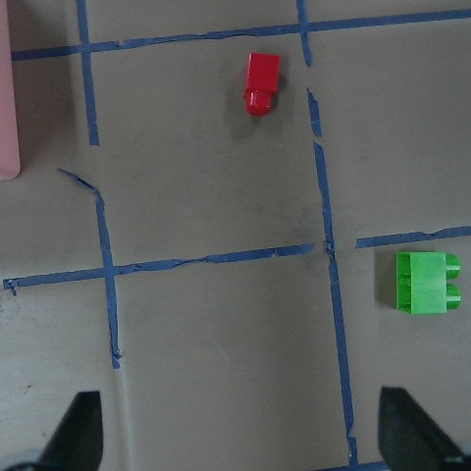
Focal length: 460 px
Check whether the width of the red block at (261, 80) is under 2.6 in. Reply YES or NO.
YES

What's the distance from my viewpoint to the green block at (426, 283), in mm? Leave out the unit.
459

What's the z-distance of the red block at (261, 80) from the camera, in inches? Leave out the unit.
18.0

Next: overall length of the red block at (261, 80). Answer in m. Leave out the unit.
0.060

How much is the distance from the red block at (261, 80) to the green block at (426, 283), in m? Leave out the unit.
0.262

